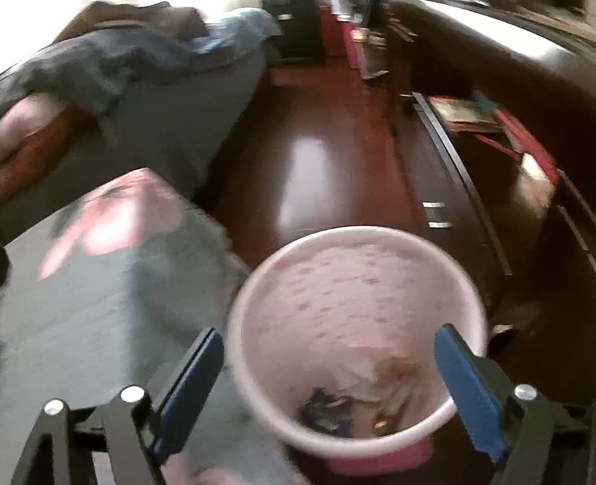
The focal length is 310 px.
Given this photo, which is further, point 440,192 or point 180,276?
point 440,192

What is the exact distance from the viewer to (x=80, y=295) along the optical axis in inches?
8.46

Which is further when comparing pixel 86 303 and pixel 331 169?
pixel 331 169

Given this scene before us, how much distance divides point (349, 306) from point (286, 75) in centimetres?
223.1

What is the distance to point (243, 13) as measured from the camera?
128.0cm

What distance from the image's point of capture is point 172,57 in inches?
27.55

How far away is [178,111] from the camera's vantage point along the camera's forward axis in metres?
0.808

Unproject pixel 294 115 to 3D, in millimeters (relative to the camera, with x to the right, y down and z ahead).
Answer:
(-30, -691, 1610)

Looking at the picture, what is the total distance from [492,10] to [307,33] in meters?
2.269

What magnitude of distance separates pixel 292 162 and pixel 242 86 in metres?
0.458

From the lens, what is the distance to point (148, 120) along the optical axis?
26.55 inches

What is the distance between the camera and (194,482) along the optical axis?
0.156 meters

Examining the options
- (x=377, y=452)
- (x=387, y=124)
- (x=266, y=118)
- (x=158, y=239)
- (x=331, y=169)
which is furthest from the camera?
(x=266, y=118)

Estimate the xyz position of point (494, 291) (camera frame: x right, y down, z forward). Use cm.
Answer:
(25.3, 6.4, 34.4)

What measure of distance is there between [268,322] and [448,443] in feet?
1.290

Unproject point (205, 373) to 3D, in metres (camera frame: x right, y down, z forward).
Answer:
(-0.030, 0.042, 0.091)

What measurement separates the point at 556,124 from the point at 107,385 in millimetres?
376

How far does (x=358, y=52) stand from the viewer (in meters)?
1.696

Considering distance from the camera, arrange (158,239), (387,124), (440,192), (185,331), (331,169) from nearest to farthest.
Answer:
(185,331)
(158,239)
(440,192)
(331,169)
(387,124)

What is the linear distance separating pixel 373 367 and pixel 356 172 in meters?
0.875

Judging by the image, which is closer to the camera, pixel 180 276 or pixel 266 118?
pixel 180 276

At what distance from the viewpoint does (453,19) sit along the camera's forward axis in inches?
12.84

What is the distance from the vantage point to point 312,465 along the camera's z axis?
16.67 inches
